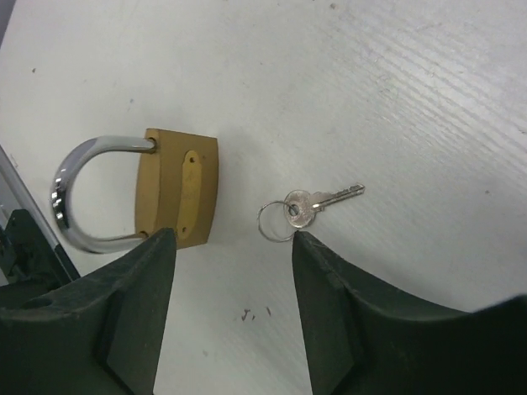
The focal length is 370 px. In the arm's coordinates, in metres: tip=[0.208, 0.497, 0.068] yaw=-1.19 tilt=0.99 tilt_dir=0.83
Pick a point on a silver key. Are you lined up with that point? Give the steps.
Silver key: at (306, 205)
Spot straight below the gripper: (294, 224)
Error right in the image ≈ 0.008 m
Error up in the image ≈ 0.011 m
Image right, in the arm's axes = (cos(yaw), sin(yaw)) = (cos(-1.19), sin(-1.19)) = (0.372, -0.928)
Image up, in the arm's axes = (-sin(yaw), cos(yaw)) = (0.928, 0.372)
Move = error right × image right + error up × image up = 0.008 × (0.372, -0.928) + 0.011 × (0.928, 0.372) = (0.013, -0.003) m
Target = tip + move = (0.208, 0.497) + (0.013, -0.003) = (0.221, 0.494) m
Length of the move = √(0.013² + (-0.003)²) = 0.013 m
Lined up (within 0.02 m)? 0.013 < 0.02, so yes
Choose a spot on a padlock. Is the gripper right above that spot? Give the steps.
Padlock: at (176, 176)
Spot straight below the gripper: (294, 224)
Error right in the image ≈ -0.051 m
Error up in the image ≈ 0.027 m
Image right, in the arm's axes = (cos(yaw), sin(yaw)) = (cos(-1.19), sin(-1.19)) = (0.372, -0.928)
Image up, in the arm's axes = (-sin(yaw), cos(yaw)) = (0.928, 0.372)
Move = error right × image right + error up × image up = -0.051 × (0.372, -0.928) + 0.027 × (0.928, 0.372) = (0.006, 0.057) m
Target = tip + move = (0.208, 0.497) + (0.006, 0.057) = (0.214, 0.554) m
Length of the move = √(0.006² + 0.057²) = 0.057 m
Lined up (within 0.02 m)? 0.057 ≥ 0.02, so no
